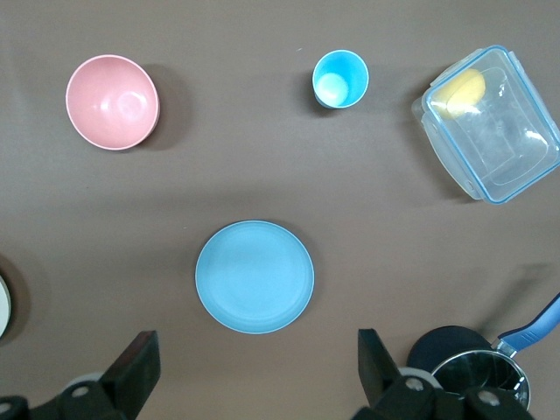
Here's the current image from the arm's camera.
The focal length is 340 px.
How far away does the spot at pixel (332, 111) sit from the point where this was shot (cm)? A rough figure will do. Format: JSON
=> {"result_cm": 54}
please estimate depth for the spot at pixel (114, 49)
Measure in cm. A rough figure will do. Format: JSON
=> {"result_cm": 53}
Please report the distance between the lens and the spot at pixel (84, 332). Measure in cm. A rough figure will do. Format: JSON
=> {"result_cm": 61}
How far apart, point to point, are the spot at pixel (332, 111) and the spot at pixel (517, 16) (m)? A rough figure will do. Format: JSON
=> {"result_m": 0.31}
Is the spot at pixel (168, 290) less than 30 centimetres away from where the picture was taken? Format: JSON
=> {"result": false}
